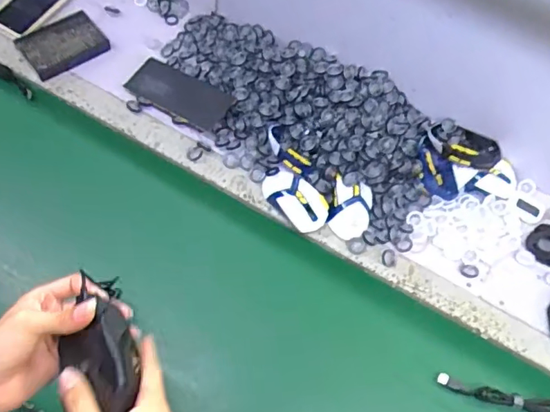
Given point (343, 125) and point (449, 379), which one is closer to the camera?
point (449, 379)

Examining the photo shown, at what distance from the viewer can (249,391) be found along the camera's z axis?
0.71 metres

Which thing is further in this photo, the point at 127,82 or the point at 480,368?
the point at 127,82

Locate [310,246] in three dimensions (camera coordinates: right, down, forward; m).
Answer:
(0.054, 0.062, 0.767)

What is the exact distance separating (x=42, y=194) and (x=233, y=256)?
32.2 cm

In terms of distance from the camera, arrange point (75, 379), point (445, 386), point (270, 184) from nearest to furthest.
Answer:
point (75, 379)
point (445, 386)
point (270, 184)

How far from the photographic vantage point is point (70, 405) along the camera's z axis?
0.38 metres

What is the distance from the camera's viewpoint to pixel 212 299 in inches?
30.08

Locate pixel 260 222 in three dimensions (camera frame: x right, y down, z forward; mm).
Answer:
(-23, 25, 777)

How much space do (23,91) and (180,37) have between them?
0.28 metres

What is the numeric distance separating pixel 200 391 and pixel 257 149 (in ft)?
1.25

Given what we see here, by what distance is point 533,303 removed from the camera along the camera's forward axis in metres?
0.79

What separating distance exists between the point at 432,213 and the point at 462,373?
0.807ft

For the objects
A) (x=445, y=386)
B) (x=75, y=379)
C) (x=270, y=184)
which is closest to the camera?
(x=75, y=379)

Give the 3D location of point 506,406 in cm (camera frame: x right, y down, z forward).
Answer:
(32.3, 28.1, 70.5)

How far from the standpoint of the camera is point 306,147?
797mm

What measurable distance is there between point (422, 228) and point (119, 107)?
0.53m

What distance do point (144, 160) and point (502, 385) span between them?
0.63 m

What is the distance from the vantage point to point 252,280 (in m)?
0.76

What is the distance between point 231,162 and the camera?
0.81m

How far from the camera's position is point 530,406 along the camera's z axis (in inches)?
27.77

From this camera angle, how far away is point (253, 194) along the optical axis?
0.80m

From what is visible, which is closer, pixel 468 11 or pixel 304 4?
pixel 468 11
